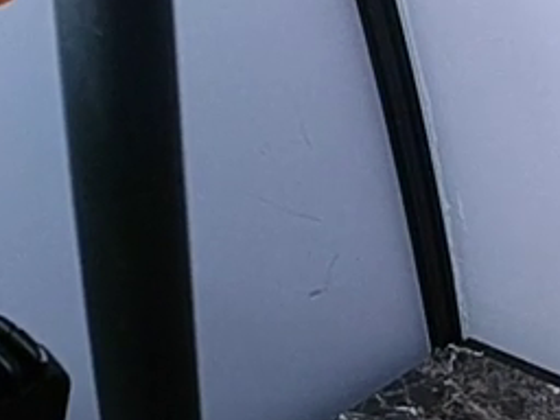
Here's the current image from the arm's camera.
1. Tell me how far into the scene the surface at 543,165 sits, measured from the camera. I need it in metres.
0.662 metres, roughly.
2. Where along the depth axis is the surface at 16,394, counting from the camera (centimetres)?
About 10.2 centimetres.
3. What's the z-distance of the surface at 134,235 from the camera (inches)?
I'd say 2.7 inches.
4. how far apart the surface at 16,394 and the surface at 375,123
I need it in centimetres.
roughly 71.1 centimetres
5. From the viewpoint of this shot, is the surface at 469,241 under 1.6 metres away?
yes
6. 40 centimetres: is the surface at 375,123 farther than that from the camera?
yes
